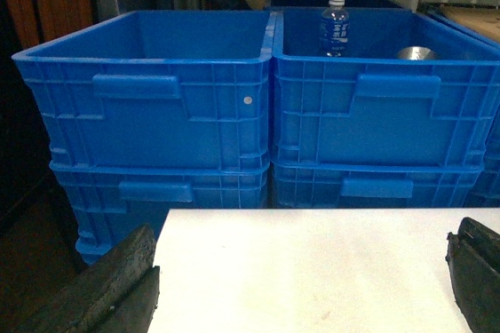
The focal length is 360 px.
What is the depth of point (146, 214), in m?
0.533
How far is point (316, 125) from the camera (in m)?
0.487
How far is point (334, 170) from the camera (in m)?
0.510
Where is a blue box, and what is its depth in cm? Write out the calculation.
Pixel: (162, 90)
Endpoints: (31, 89), (267, 91)
Span in the image = √((267 − 31)² + (91 − 89)²) = 236 px
Actual span ≈ 29.6 cm
Distance = focal length × actual span ÷ span in the image = 360 × 29.6 ÷ 236 = 45.2 cm
